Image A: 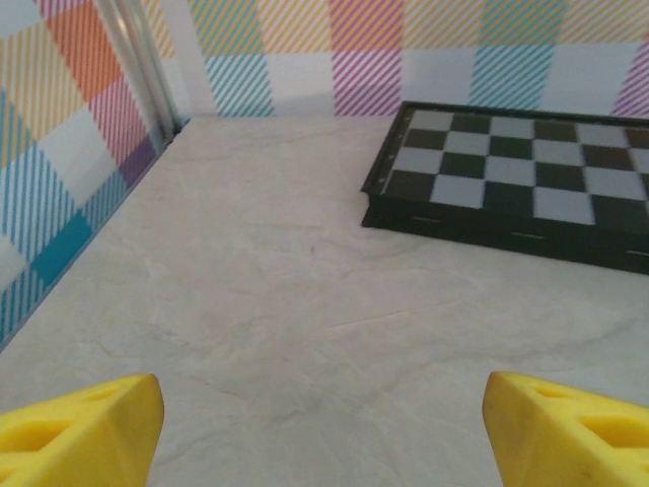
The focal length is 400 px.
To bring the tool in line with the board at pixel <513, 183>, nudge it right.
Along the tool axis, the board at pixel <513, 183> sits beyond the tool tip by 10.1 in.
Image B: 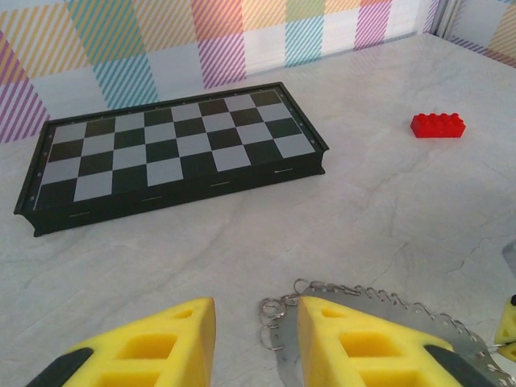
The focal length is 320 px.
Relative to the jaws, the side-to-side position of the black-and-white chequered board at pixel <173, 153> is 3.9 in left.
